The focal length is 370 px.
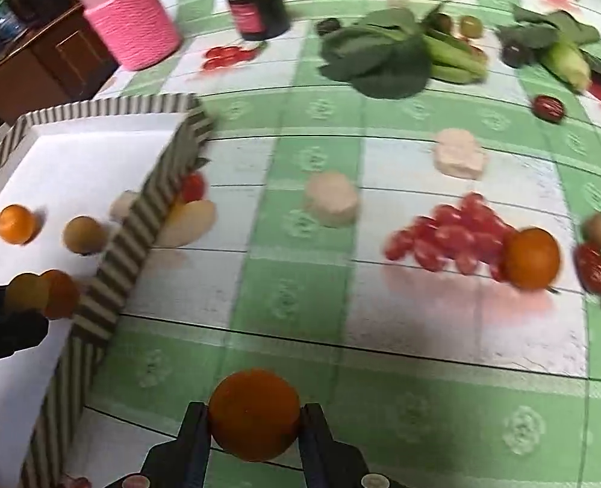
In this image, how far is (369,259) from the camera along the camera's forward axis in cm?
19.1

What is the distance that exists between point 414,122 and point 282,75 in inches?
4.79

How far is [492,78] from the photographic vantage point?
0.855 feet

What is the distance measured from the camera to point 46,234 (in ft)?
0.791

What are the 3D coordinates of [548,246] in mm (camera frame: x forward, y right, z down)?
(149, 118, -5)

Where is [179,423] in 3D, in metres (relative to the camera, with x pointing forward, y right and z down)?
(0.160, -0.059, 0.087)

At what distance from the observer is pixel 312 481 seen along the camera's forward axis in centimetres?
7.9

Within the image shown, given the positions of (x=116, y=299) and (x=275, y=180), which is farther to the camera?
(x=275, y=180)

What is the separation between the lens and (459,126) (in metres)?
0.232

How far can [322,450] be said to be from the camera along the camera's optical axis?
8.1 centimetres

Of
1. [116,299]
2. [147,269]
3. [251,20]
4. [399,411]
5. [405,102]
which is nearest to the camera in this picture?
[399,411]

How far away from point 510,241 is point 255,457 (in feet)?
0.499

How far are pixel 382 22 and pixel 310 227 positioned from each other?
0.199 m

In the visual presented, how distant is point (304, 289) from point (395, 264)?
49 millimetres

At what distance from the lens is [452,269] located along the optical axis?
0.180 metres

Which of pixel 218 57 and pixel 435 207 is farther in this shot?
pixel 218 57

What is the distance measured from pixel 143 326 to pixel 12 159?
26.3 cm

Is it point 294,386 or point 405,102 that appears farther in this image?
point 405,102

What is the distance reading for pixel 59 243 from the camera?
0.768ft

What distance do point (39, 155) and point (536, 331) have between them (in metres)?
0.424

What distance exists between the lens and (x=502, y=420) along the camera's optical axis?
138 mm

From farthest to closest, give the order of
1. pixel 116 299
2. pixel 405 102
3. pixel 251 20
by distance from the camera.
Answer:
pixel 251 20
pixel 405 102
pixel 116 299

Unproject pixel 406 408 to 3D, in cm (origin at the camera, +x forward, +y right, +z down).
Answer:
(15.0, 5.0, 7.1)
